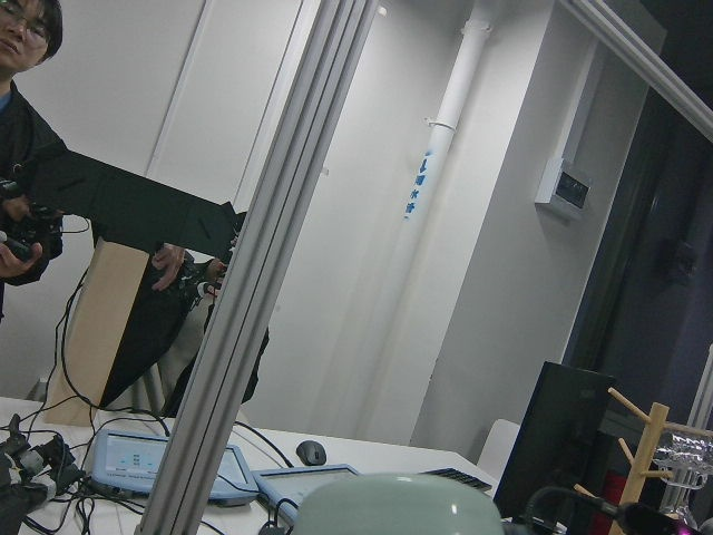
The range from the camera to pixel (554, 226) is 2.8 m.
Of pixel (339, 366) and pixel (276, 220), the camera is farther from pixel (339, 366).
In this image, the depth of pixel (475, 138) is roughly 2.7 m.
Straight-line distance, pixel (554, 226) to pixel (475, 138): 0.7 m.
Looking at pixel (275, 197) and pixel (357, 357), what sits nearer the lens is pixel (275, 197).
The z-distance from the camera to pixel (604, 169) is 3.0 m.
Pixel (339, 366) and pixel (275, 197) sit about 2.5 m from each other.
